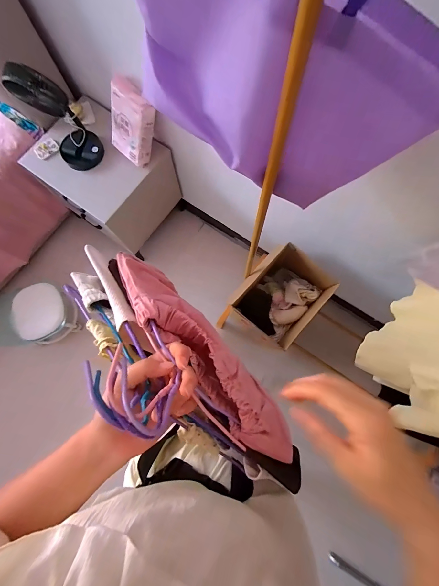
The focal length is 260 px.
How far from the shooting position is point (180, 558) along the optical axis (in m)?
0.194

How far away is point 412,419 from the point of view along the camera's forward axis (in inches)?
13.62

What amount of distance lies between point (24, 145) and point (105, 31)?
0.527 metres

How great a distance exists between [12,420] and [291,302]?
1.620 meters

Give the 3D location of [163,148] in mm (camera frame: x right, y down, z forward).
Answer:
(-219, -560, 995)

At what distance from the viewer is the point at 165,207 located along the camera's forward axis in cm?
127.7

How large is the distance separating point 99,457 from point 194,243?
137.3cm

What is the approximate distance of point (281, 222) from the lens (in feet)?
3.015

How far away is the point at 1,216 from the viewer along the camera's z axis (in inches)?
44.35

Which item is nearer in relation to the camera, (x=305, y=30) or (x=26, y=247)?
(x=305, y=30)

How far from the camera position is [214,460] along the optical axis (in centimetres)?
35.8

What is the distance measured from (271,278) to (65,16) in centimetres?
112.9

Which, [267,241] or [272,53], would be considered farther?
[267,241]

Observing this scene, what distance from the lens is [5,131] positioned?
3.484 feet

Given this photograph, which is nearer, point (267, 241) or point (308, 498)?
point (308, 498)

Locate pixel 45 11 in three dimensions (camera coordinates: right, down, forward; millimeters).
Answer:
(-542, -875, 797)

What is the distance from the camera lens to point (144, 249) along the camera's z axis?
4.737 ft

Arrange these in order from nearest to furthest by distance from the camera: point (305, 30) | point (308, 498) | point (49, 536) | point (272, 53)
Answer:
1. point (49, 536)
2. point (305, 30)
3. point (272, 53)
4. point (308, 498)

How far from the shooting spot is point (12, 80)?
0.719 m

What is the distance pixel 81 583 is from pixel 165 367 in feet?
0.477

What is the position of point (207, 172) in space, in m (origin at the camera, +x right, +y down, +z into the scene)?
(-0.062, -0.618, 1.314)

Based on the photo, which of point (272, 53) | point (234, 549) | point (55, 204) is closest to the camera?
point (234, 549)
